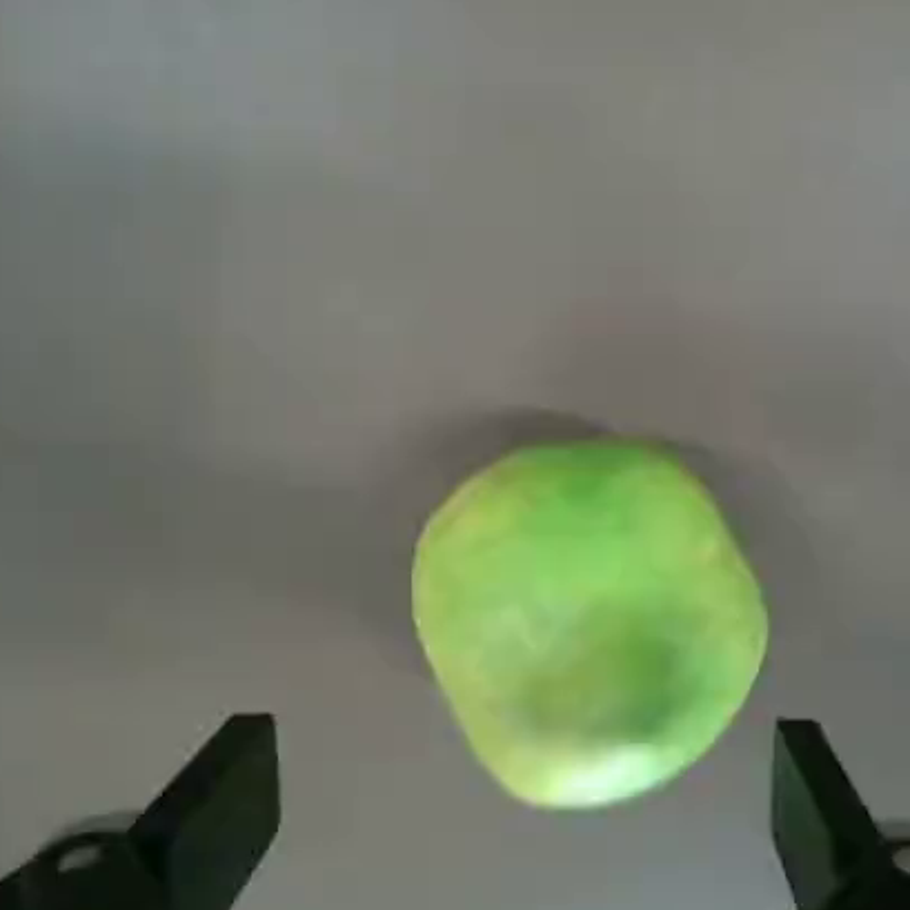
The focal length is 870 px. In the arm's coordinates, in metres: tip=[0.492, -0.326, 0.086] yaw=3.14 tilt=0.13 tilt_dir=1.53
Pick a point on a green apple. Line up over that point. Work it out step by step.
Green apple: at (588, 608)
Where the gripper would land: (536, 680)
Gap right in the image ≈ 0.010 m
Gap up in the image ≈ 0.014 m
Image right, in the arm's axes = (cos(yaw), sin(yaw)) = (cos(3.14), sin(3.14)) = (-1.000, 0.002)
Image up, in the arm's axes = (-sin(yaw), cos(yaw)) = (-0.002, -1.000)
Move = gap right * image right + gap up * image up = 0.010 * (-1.000, 0.002) + 0.014 * (-0.002, -1.000) = (-0.010, -0.014) m
New position = tip + move = (0.492, -0.326) + (-0.010, -0.014) = (0.482, -0.340) m
Distance to move = sqrt((-0.010)^2 + (-0.014)^2) = 0.017 m
Already lined up (within 0.02 m)? 0.017 < 0.02, so yes
